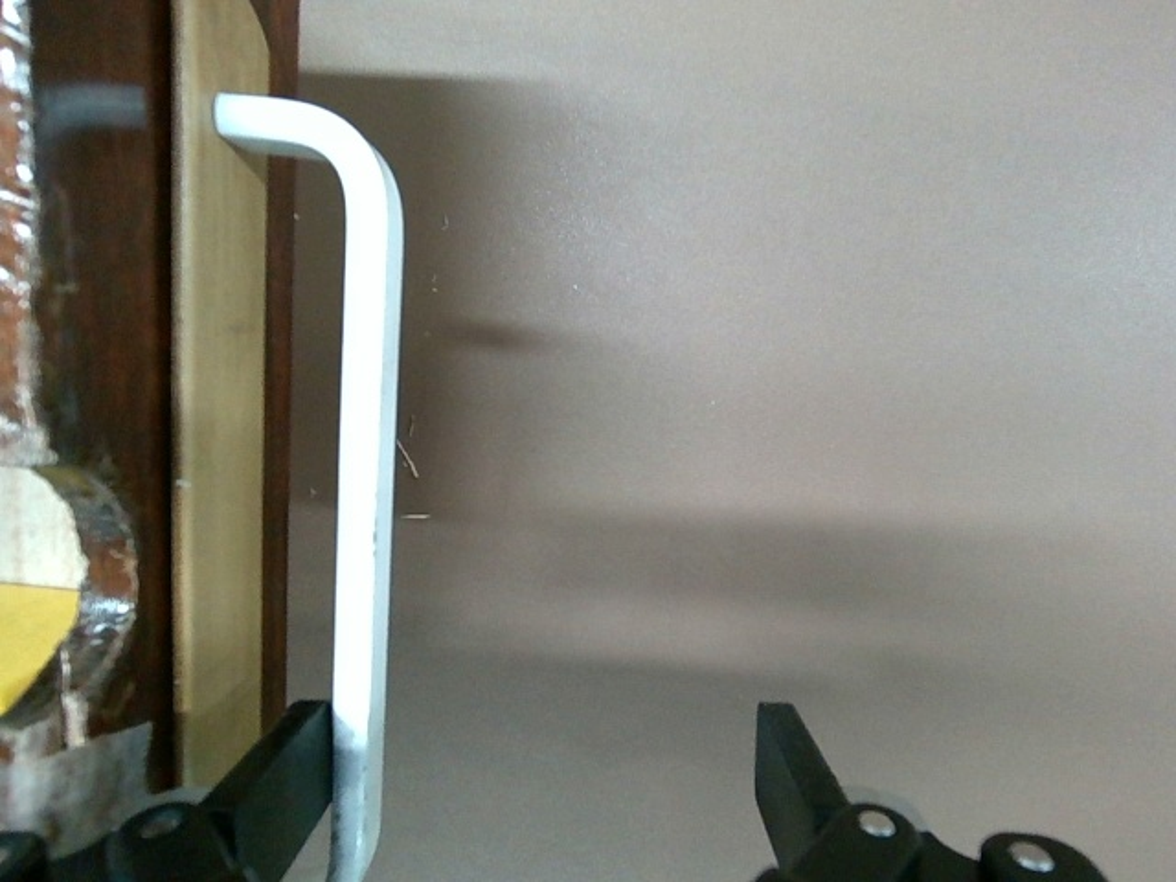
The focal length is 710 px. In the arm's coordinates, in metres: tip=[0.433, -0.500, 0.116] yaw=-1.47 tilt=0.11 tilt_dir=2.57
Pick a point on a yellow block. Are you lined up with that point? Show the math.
Yellow block: pixel (39, 616)
Where the gripper would land: (588, 550)
Error right in the image ~ -0.079 m
Error up in the image ~ 0.042 m (measured in the arm's xy plane; from this camera angle, the point appears below the landing spot)
Image right, in the arm's axes = (cos(yaw), sin(yaw)) = (cos(-1.47), sin(-1.47)) = (0.101, -0.995)
Image up, in the arm's axes = (-sin(yaw), cos(yaw)) = (0.995, 0.101)
Move = error right * image right + error up * image up = -0.079 * (0.101, -0.995) + 0.042 * (0.995, 0.101) = (0.034, 0.083) m
New position = tip + move = (0.433, -0.500) + (0.034, 0.083) = (0.467, -0.417) m
Distance to move = sqrt(0.034**2 + 0.083**2) = 0.090 m
Lined up (within 0.02 m)? 0.090 >= 0.02, so no
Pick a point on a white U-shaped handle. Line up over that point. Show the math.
White U-shaped handle: pixel (280, 127)
Where the gripper would land: (588, 550)
Error right in the image ~ -0.047 m
Error up in the image ~ 0.126 m
Image right, in the arm's axes = (cos(yaw), sin(yaw)) = (cos(-1.47), sin(-1.47)) = (0.101, -0.995)
Image up, in the arm's axes = (-sin(yaw), cos(yaw)) = (0.995, 0.101)
Move = error right * image right + error up * image up = -0.047 * (0.101, -0.995) + 0.126 * (0.995, 0.101) = (0.121, 0.059) m
New position = tip + move = (0.433, -0.500) + (0.121, 0.059) = (0.554, -0.441) m
Distance to move = sqrt(0.121**2 + 0.059**2) = 0.135 m
Lined up before moving (within 0.02 m)? 0.135 >= 0.02, so no
